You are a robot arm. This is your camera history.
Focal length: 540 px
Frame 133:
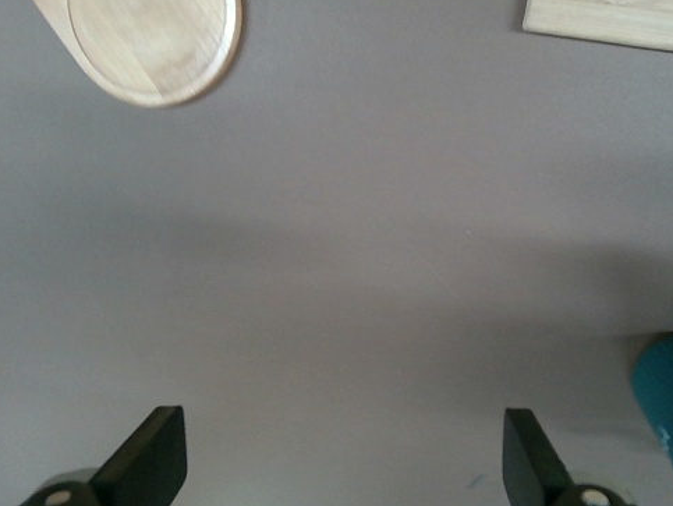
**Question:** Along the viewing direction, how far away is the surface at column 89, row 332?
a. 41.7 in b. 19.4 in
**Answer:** b. 19.4 in

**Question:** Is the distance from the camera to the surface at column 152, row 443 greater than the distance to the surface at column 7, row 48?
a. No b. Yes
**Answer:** a. No

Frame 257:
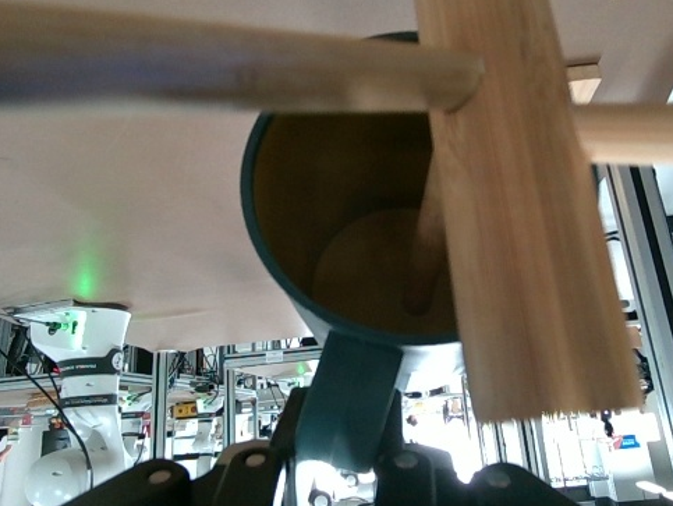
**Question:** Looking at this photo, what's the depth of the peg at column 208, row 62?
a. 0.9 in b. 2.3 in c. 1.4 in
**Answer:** b. 2.3 in

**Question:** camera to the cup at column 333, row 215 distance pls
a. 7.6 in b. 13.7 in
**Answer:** a. 7.6 in

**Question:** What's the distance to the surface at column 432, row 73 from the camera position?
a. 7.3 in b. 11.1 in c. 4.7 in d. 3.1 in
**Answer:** d. 3.1 in

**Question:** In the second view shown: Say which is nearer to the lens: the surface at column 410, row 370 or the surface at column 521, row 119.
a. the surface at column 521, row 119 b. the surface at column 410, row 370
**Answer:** a. the surface at column 521, row 119

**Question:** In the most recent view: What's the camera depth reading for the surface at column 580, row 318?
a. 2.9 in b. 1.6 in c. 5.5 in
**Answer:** a. 2.9 in

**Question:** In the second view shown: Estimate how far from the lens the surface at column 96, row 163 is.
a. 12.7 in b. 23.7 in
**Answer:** b. 23.7 in

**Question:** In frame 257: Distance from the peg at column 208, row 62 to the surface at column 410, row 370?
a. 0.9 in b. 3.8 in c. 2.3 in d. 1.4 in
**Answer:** b. 3.8 in

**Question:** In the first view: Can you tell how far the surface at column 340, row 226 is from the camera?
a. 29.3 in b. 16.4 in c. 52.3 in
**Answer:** b. 16.4 in

